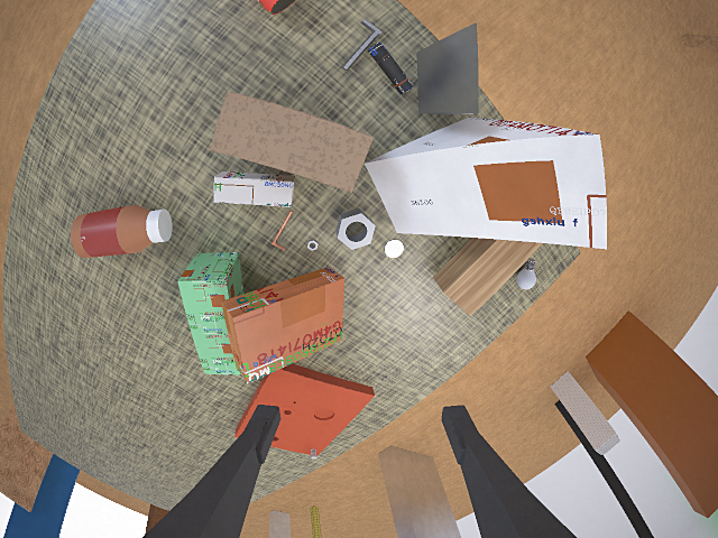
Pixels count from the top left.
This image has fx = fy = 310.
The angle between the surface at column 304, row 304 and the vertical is 57°.
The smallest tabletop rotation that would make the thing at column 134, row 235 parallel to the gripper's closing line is 1°.
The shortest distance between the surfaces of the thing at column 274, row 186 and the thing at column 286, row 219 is 1.0 cm.
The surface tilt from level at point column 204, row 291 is 0°.
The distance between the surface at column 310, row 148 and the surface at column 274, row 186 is 6.1 cm.
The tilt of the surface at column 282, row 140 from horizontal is 0°.
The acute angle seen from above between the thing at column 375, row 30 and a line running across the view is 52°.
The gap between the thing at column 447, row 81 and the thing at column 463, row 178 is 1.0 cm.
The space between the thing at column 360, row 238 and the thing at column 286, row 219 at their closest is 4.4 cm.
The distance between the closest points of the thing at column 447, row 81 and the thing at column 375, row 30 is 3.7 cm.
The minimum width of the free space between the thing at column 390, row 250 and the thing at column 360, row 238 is 2.1 cm.
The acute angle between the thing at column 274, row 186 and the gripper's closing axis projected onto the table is 9°.
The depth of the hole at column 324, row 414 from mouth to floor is 0.4 cm.
